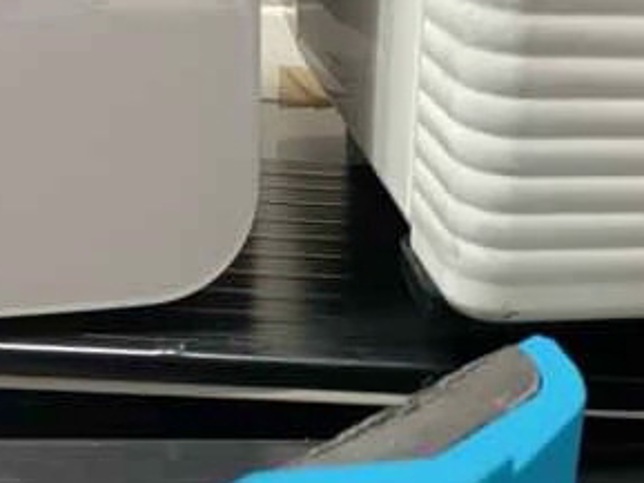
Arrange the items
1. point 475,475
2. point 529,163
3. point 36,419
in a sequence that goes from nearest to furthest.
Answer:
point 475,475 → point 529,163 → point 36,419

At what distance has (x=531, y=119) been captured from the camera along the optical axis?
22.2 centimetres

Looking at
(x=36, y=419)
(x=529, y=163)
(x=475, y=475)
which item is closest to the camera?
(x=475, y=475)

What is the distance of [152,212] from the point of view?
0.28 m

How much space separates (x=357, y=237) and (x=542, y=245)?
13.9cm

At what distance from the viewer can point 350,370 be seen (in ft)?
0.94

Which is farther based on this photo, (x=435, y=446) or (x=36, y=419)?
(x=36, y=419)

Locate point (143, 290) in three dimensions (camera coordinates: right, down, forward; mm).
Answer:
(-50, 14, 287)

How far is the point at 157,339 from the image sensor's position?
0.29 metres

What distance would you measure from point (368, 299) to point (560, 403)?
204 millimetres

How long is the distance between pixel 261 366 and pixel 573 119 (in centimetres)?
11.6

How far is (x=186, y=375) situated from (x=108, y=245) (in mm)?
42

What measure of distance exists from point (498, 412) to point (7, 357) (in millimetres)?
201

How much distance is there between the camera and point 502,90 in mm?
219

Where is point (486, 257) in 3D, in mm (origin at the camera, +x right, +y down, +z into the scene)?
(39, 4, 237)

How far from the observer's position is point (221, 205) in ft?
0.91

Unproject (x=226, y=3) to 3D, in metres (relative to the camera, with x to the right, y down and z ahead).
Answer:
(-0.024, -0.059, 0.253)

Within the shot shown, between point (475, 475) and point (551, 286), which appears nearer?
point (475, 475)

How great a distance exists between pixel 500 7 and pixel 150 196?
111 mm

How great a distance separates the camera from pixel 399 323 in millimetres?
310

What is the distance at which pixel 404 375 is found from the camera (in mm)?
287

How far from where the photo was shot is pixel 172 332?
0.978 ft

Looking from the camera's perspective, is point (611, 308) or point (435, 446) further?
point (611, 308)
